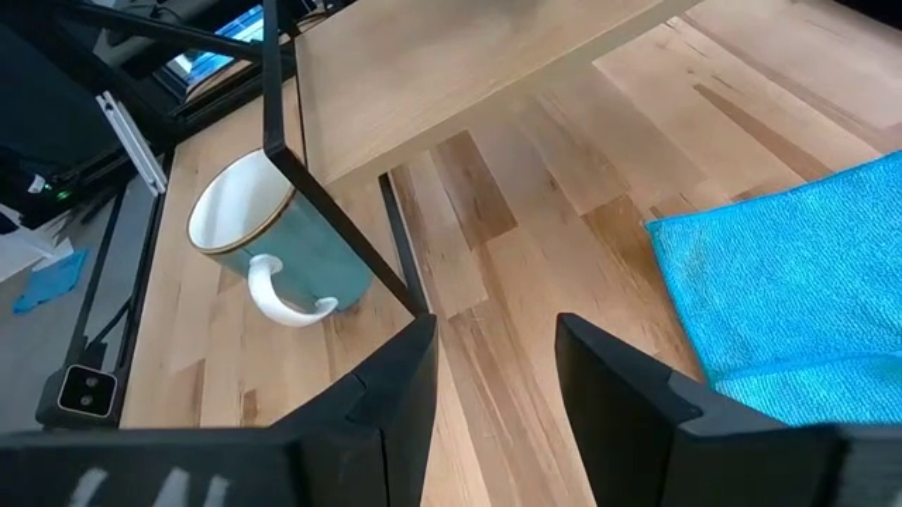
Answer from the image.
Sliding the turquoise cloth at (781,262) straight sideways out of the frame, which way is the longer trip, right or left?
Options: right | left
left
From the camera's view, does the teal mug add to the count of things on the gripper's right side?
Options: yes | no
no
